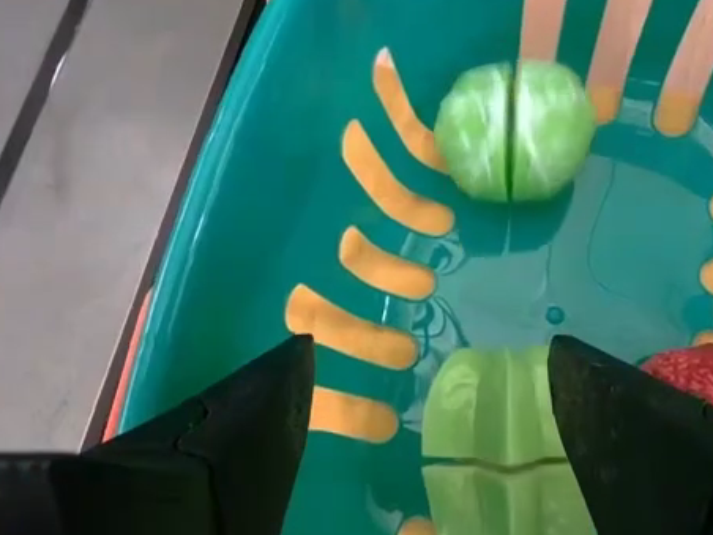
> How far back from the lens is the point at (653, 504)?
67 millimetres.
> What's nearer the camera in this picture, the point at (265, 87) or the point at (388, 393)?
The point at (265, 87).
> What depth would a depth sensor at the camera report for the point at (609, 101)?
187 millimetres.
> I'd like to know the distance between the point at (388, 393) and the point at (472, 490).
49 millimetres.
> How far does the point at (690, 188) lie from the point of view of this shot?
174 millimetres.
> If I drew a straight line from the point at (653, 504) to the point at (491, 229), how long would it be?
130 millimetres.
